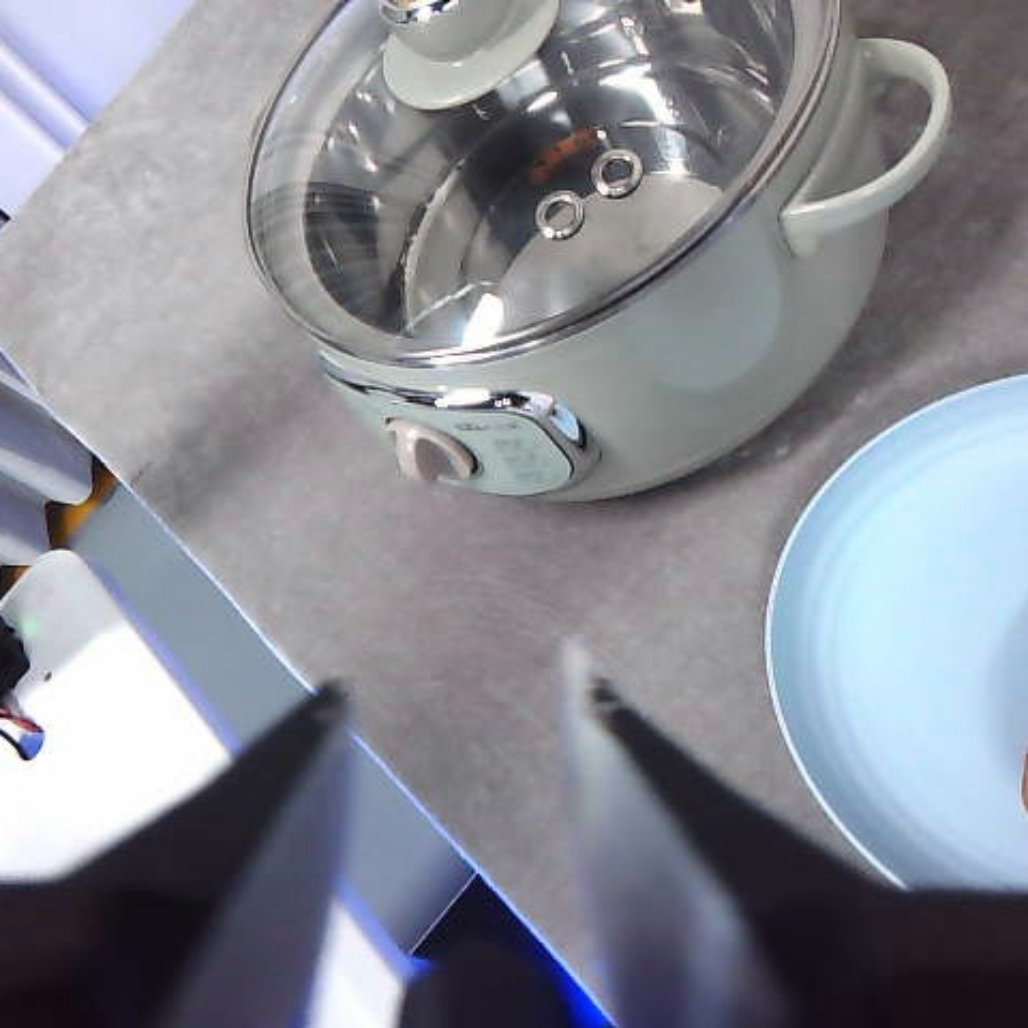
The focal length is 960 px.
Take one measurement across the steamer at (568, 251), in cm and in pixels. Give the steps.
Physical size: about 25.0 cm
Opposite edges: (249, 251), (883, 251)
Size in the image = 883 - 249 = 634 px
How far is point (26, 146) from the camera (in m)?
1.294
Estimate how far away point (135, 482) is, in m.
0.573
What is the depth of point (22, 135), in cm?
128.4
